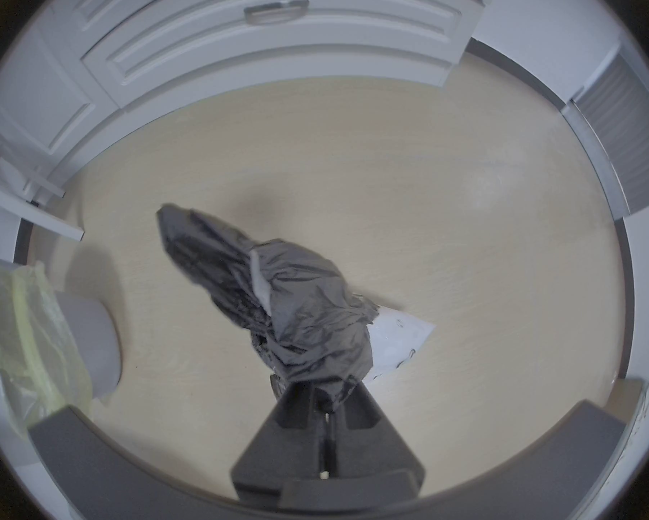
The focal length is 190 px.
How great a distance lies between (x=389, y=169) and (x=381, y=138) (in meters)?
0.070

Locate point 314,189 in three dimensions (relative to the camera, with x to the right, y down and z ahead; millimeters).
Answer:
(-14, -100, 256)

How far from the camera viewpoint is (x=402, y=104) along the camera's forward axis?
31.3 centimetres

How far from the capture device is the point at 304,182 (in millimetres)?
258

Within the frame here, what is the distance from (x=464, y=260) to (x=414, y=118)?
0.966 ft

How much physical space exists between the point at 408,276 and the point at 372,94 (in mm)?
383

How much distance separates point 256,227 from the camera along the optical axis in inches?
9.51

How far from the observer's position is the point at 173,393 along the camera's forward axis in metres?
0.187

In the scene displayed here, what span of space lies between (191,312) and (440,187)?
42.1 centimetres

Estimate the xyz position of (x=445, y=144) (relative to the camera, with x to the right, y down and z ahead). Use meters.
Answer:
(0.238, -0.226, 0.294)

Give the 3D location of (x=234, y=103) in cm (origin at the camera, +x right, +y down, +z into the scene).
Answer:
(-18.6, -32.6, 29.5)

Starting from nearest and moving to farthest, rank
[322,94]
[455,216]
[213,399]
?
[213,399] < [455,216] < [322,94]

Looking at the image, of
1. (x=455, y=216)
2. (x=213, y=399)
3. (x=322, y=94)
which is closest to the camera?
(x=213, y=399)

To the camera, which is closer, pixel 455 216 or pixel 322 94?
pixel 455 216

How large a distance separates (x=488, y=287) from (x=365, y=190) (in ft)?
0.826

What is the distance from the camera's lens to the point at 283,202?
0.250 m

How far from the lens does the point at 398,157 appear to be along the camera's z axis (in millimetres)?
277

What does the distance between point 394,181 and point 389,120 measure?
14.7 cm

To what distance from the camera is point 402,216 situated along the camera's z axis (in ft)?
0.835

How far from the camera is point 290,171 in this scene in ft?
0.856

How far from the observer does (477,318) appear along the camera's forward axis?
0.230 metres

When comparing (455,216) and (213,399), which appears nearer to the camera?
(213,399)
